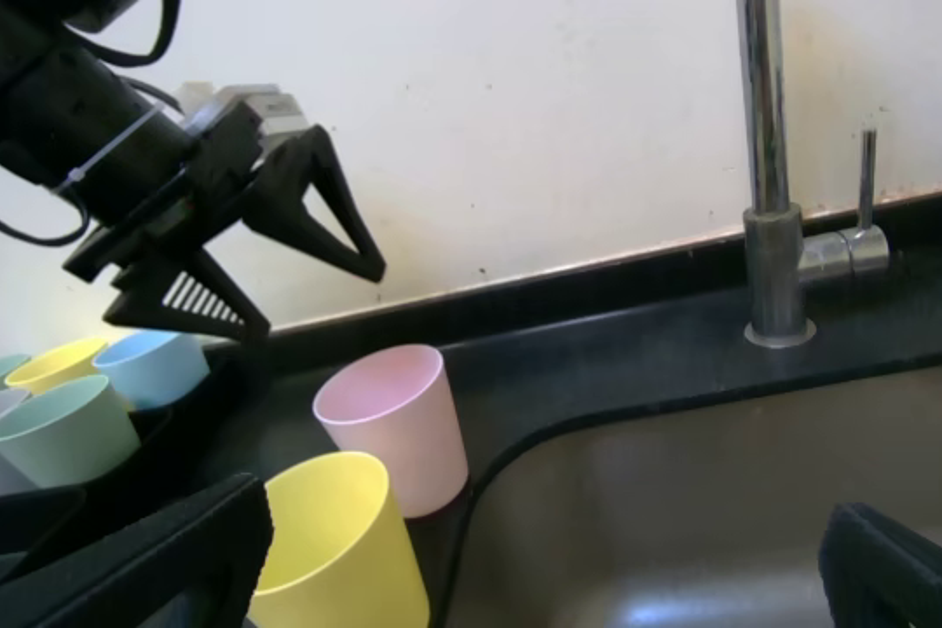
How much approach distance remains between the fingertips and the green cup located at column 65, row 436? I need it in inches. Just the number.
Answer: 8.8
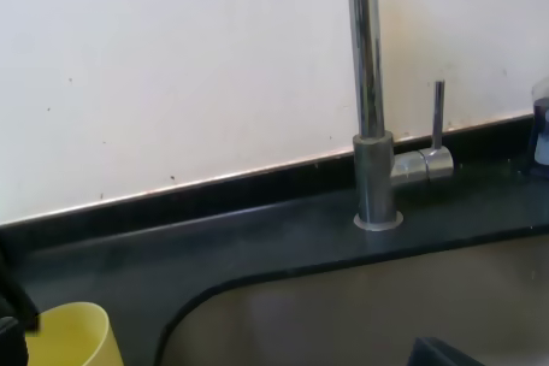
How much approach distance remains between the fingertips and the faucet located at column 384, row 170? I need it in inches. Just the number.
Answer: 11.2
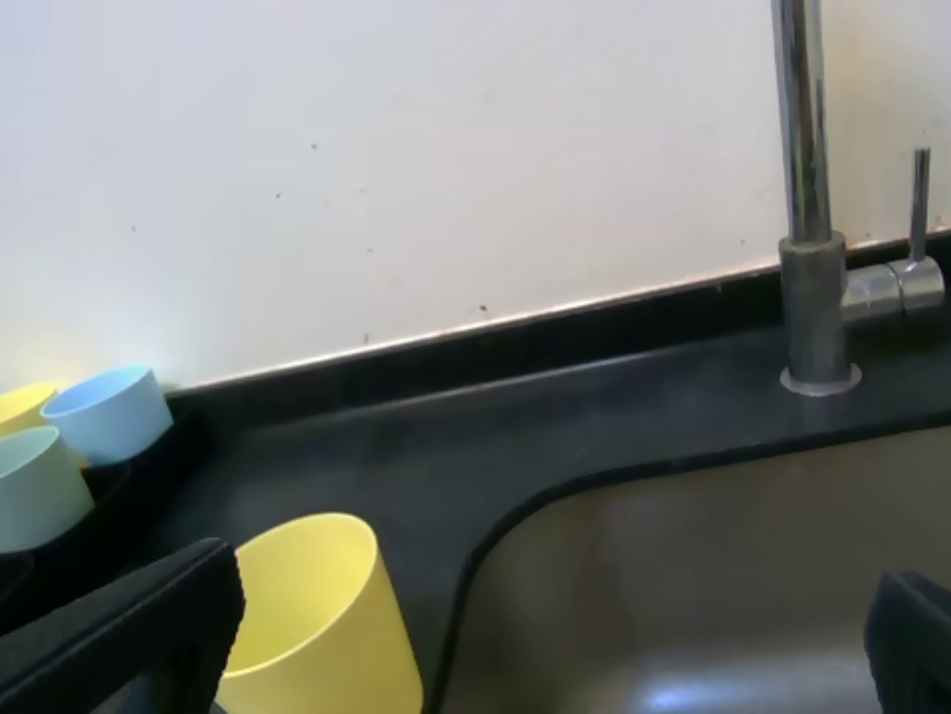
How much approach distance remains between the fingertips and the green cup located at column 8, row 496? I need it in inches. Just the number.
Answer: 8.8
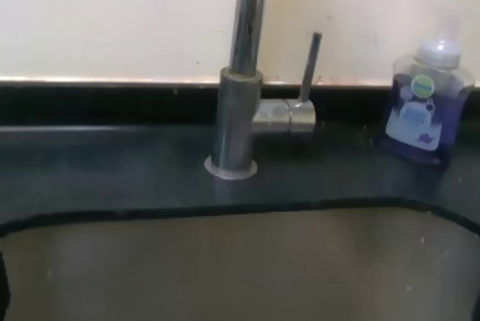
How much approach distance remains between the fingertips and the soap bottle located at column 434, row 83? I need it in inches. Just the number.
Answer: 14.6
